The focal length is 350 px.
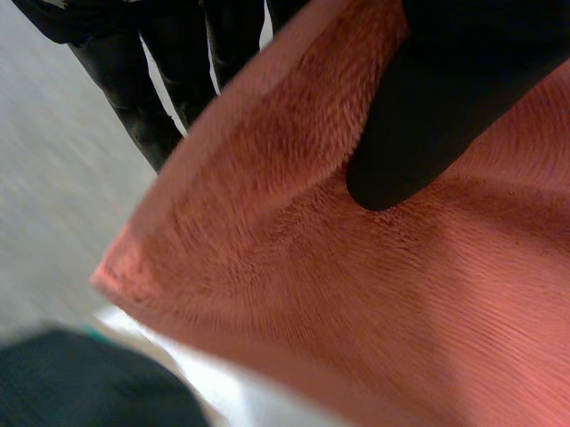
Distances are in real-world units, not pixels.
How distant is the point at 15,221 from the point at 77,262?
0.096m

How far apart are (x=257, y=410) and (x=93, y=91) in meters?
0.450

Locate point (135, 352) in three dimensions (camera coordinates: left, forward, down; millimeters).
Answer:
(126, 293, 115)

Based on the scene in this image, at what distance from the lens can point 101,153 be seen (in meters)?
0.495

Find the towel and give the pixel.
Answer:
(356, 302)

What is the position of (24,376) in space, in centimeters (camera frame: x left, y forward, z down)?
(19.8, 26.2, 12.1)

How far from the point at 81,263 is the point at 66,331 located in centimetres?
24.4

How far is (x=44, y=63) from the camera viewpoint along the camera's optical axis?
1.464ft

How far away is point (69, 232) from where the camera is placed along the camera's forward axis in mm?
505

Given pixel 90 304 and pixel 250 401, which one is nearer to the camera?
pixel 250 401

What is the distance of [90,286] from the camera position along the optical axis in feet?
1.745

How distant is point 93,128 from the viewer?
0.484 metres

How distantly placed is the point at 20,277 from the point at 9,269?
19 millimetres

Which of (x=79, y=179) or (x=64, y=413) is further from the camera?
(x=79, y=179)

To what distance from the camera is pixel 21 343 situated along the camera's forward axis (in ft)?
0.957

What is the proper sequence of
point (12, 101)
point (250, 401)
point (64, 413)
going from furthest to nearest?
1. point (12, 101)
2. point (250, 401)
3. point (64, 413)

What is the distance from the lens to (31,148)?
463 mm

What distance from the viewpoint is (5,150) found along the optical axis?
45.4cm
